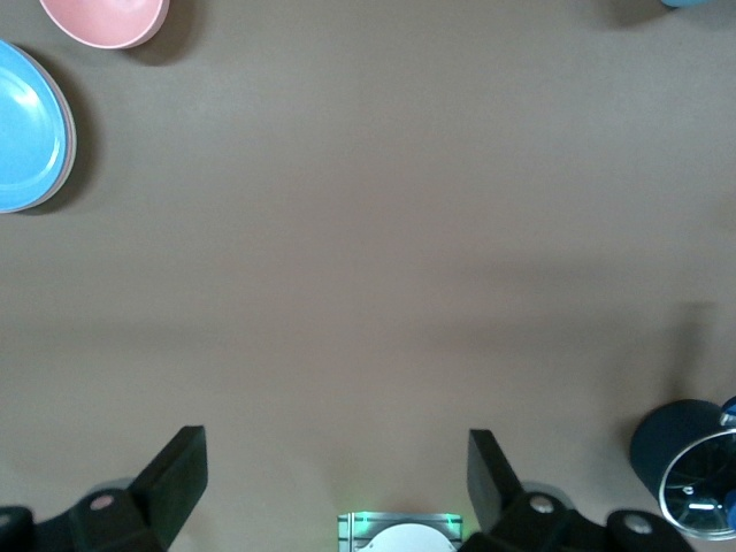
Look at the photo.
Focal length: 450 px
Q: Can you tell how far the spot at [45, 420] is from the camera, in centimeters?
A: 65.0 centimeters
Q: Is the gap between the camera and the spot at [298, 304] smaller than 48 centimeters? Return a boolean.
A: false
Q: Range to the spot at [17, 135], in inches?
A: 21.0 inches
